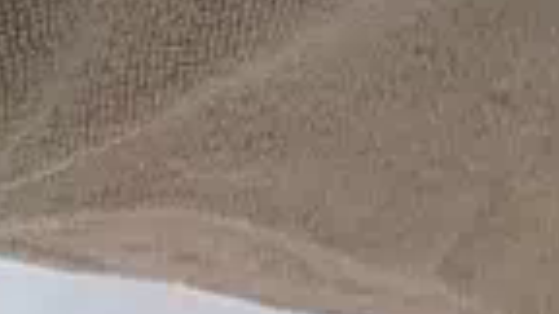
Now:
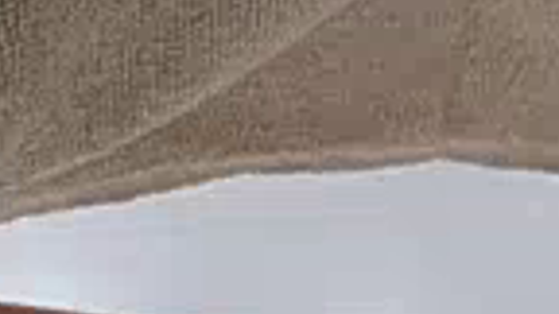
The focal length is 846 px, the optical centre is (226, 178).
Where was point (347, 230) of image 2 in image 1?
out of view
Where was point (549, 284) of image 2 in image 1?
out of view
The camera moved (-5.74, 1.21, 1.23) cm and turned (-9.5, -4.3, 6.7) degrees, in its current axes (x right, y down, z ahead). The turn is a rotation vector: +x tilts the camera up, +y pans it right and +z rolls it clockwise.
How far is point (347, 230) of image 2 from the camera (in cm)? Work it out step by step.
Match in image 1: out of view, so can't triangulate
Estimated depth ≈ 39.8 cm
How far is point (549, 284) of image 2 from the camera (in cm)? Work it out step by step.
Match in image 1: out of view, so can't triangulate
Estimated depth ≈ 41.5 cm
